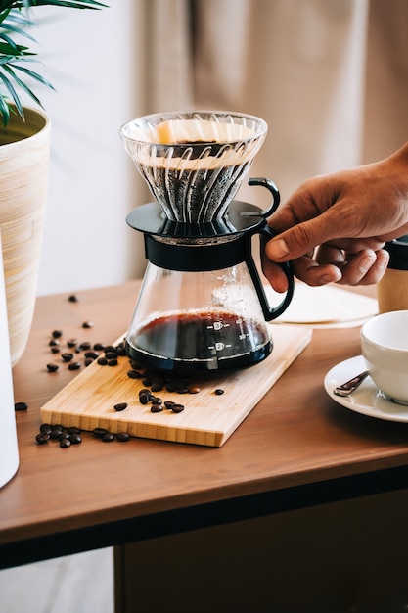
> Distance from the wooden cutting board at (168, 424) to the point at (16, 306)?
Approx. 17.6 cm
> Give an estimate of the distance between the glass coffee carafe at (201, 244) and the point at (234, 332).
Approx. 7.9 cm
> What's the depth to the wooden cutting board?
Approx. 99.7 cm
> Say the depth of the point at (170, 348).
Approx. 105.5 cm
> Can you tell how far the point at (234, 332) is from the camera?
Approx. 106.3 cm
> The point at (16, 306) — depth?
Approx. 107.8 cm
